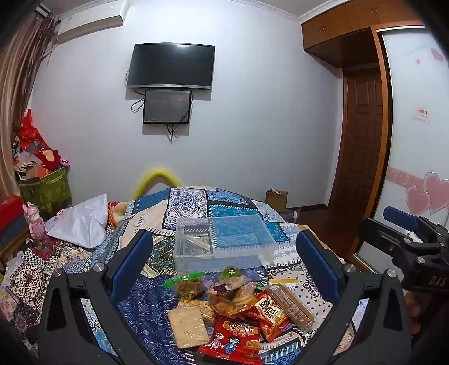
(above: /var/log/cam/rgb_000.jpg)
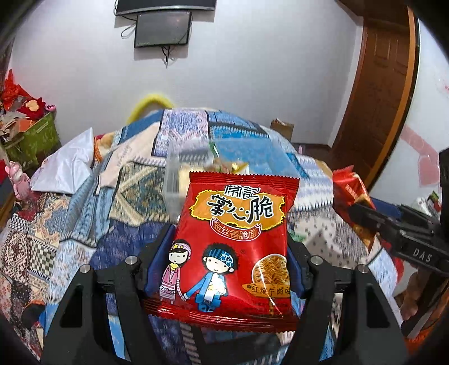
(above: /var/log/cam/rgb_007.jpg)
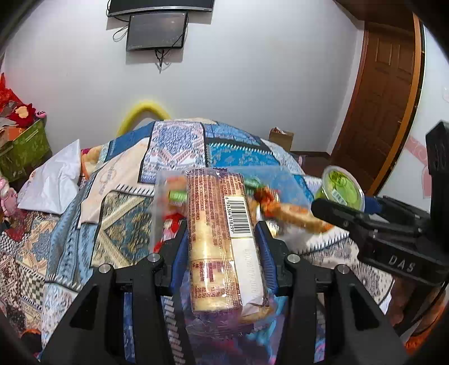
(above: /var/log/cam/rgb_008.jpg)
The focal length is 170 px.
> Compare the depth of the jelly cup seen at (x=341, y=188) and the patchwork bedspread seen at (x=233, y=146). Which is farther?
The patchwork bedspread
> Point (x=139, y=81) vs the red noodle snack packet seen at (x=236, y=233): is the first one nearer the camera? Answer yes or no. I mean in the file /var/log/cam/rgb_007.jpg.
No
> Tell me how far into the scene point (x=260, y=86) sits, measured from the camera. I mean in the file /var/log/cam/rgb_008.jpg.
~1.265 m
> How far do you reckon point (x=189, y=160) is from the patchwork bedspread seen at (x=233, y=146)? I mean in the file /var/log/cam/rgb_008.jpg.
~0.148 m
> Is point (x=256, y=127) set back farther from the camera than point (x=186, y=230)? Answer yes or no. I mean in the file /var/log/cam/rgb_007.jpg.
Yes
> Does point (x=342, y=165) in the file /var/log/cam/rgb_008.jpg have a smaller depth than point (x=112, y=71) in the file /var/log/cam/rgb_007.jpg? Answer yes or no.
No
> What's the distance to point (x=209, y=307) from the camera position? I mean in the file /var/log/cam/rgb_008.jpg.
~0.071 m
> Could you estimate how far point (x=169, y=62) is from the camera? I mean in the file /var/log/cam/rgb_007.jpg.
~1.021 m
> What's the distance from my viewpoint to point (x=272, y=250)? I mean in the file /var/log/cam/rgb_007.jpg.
~0.088 m
